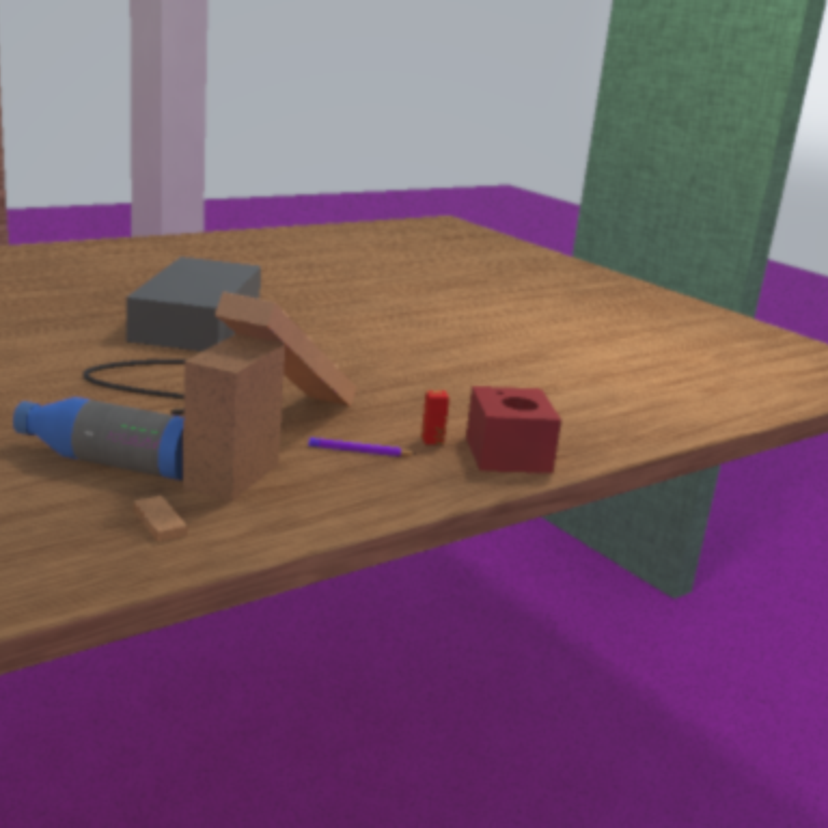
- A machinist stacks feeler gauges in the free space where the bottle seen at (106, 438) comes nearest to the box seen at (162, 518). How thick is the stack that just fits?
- 3 cm
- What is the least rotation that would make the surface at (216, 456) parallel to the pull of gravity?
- 0 deg
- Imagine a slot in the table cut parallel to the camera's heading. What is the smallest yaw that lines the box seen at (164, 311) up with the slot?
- 4 deg
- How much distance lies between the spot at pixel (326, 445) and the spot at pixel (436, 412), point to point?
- 11 cm
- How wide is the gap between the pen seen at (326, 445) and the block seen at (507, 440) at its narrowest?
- 6 cm
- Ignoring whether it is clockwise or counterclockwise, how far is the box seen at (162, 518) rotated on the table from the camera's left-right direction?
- 57 deg
